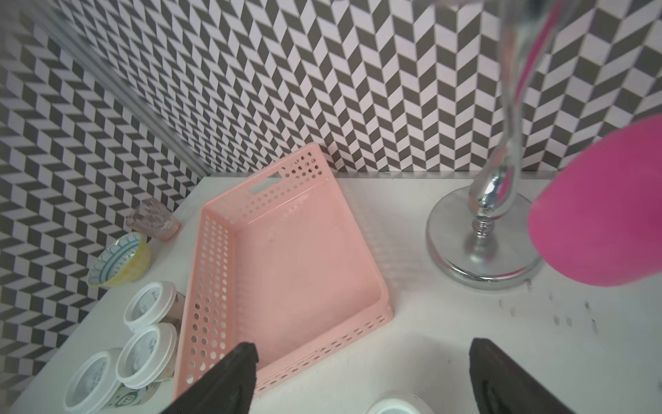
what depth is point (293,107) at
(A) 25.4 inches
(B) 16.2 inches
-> (B) 16.2 inches
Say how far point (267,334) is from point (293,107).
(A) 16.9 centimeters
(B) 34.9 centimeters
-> (B) 34.9 centimeters
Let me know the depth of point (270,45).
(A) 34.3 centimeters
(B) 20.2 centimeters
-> (A) 34.3 centimeters
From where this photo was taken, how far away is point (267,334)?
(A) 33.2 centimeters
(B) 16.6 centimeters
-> (A) 33.2 centimeters
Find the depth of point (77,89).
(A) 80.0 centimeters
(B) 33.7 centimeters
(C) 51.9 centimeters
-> (C) 51.9 centimeters
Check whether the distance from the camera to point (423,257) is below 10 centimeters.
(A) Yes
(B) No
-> (B) No
